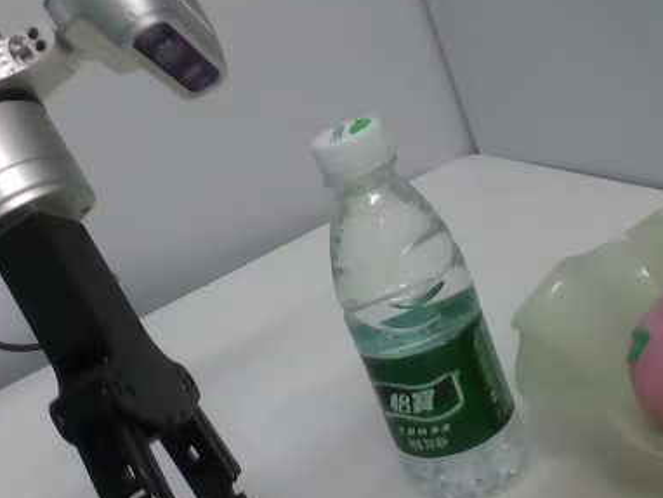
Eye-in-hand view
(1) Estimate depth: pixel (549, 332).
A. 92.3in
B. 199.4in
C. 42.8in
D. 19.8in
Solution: D.
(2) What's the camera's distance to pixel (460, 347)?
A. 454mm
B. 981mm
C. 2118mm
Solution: A.
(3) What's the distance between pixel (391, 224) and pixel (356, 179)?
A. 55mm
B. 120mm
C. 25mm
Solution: C.
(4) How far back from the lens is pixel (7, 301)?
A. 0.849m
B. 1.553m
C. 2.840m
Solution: A.
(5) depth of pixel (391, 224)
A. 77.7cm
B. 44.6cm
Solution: B.
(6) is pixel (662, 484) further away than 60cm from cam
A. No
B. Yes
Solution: A.
